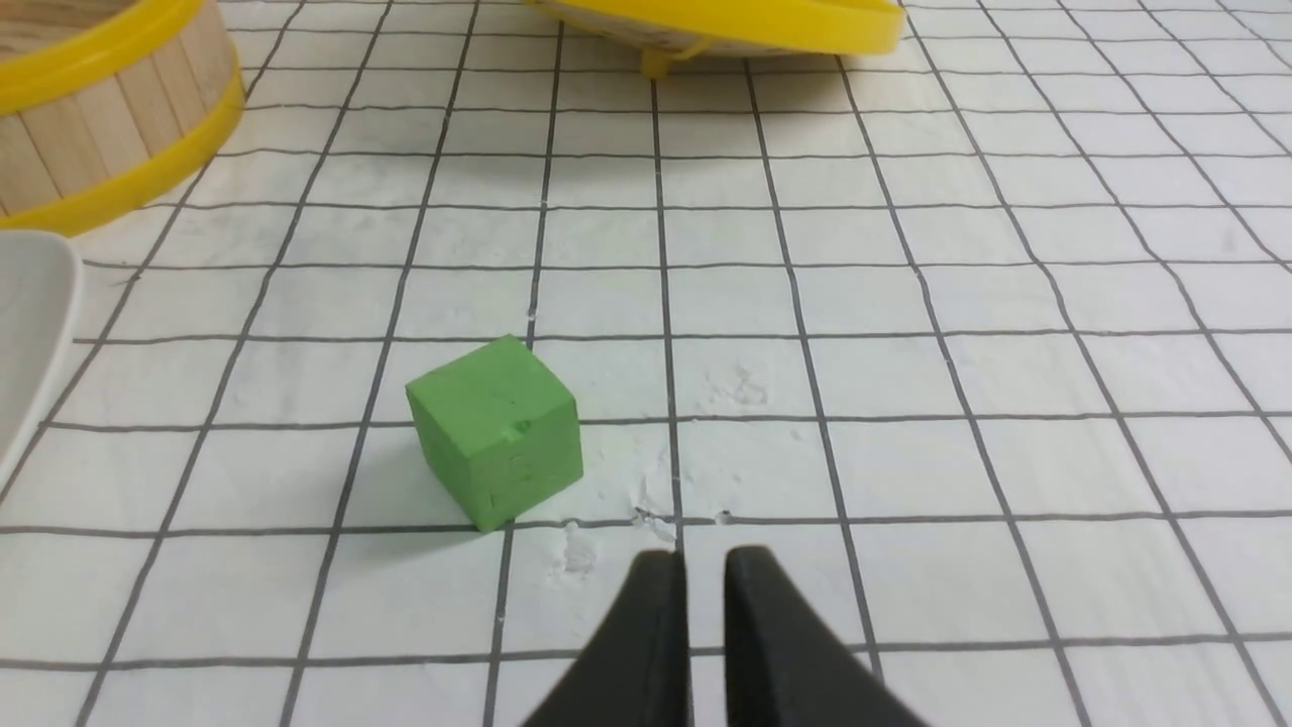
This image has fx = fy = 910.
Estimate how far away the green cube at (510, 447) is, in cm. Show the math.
Actual size ≈ 4.8 cm
Edges: (457, 359), (543, 501)
Size in pixels = √((543 − 457)² + (501 − 359)²) = 166 px
Distance = focal length × actual size ÷ size in pixels = 910 × 4.8 ÷ 166 = 26.3 cm
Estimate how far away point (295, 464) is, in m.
0.280
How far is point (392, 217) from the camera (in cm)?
37.6
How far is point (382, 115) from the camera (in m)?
0.436
